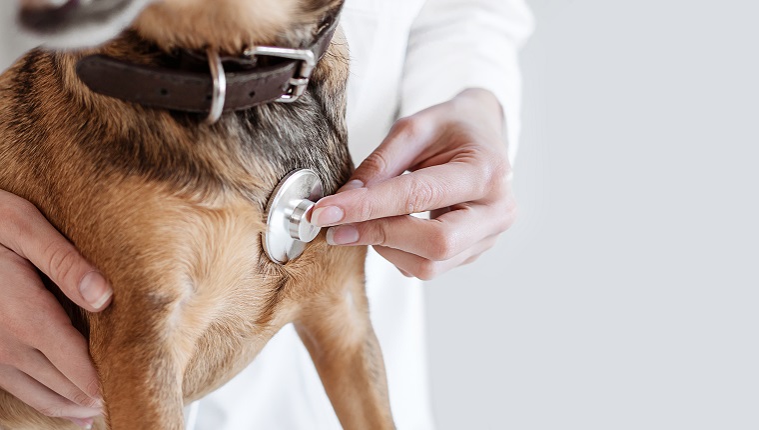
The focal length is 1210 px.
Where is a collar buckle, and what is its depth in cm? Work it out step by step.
Position in the image: (301, 68)
Edges: (268, 46), (307, 86)
Span in the image = sqrt((307 - 268)^2 + (86 - 46)^2) = 56 px
Real span ≈ 2.6 cm
Distance from the camera = focal length * real span / span in the image = 1210 * 2.6 / 56 = 56.2 cm
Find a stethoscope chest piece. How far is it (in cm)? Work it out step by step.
Position in the image: (292, 216)
Edges: (278, 262), (305, 169)
Span in the image = sqrt((305 - 278)^2 + (262 - 169)^2) = 97 px
Real span ≈ 4.8 cm
Distance from the camera = focal length * real span / span in the image = 1210 * 4.8 / 97 = 59.9 cm
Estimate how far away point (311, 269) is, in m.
0.634
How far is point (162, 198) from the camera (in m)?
0.569
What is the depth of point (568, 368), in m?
0.897
